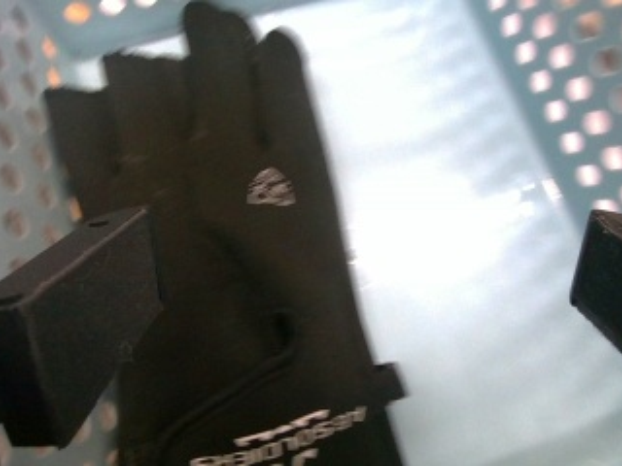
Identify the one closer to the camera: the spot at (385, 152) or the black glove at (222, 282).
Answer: The black glove at (222, 282).
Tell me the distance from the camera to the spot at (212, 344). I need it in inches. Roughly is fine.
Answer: 5 inches.
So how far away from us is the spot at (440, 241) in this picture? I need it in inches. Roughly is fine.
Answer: 7 inches.
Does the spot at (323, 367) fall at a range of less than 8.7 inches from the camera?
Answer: Yes.
